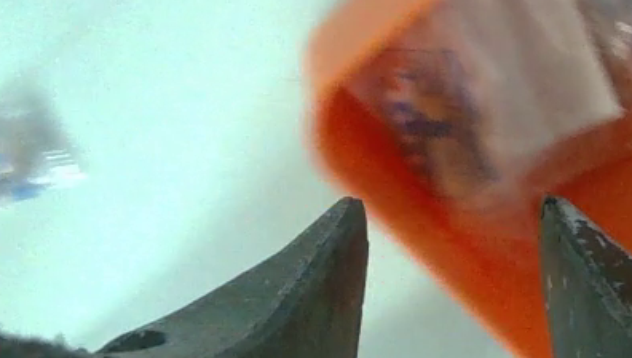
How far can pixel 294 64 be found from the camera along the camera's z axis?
0.323m

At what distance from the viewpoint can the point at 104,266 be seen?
1.149 ft

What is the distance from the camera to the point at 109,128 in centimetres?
32.8

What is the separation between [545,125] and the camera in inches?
11.74

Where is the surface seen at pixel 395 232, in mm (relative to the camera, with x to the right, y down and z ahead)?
(25, 17, 215)

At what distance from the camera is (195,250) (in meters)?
0.351

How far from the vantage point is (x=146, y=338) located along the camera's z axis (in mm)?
82

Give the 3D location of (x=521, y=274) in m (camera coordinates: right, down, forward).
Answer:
(0.088, 0.041, 0.289)

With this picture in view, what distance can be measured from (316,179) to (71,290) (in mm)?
124

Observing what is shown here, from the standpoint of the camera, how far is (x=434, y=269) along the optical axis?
223 mm

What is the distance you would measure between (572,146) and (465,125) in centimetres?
5.6

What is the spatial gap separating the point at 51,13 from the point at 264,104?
9.5 centimetres

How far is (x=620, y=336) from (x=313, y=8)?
26.0cm

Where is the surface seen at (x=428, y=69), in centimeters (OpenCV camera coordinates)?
(4.7, -4.5, 28.1)

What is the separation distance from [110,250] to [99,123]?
0.200 ft

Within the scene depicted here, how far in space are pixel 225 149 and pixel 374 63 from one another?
86 millimetres

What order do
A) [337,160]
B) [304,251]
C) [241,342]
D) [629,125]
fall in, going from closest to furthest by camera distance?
[241,342]
[304,251]
[337,160]
[629,125]

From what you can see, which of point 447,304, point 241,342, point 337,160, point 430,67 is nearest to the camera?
point 241,342

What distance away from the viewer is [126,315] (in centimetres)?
36.0

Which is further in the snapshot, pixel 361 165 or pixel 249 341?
pixel 361 165

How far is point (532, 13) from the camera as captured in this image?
0.286 meters

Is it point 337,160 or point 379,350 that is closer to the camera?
point 337,160
